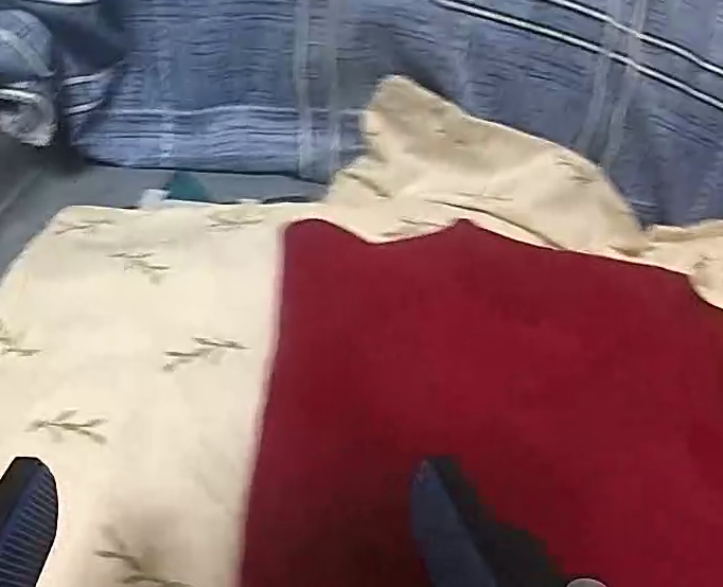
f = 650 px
[request] Which one is more distant from the lens: point [419, 119] or point [627, 264]?
[reply] point [419, 119]
[request] Which one is more distant from the lens: point [669, 91] or point [391, 432]?
[reply] point [669, 91]
[request] I want to know how far point [419, 119] is from point [9, 35].
[reply] 19.1 cm
[request] Tell me how far into the scene point [546, 193] sits, measured from the camera.
[reply] 29.7 cm
[request] If you measured straight from point [669, 91] to point [627, 264] with a ruler, what would you get?
[reply] 9.6 cm
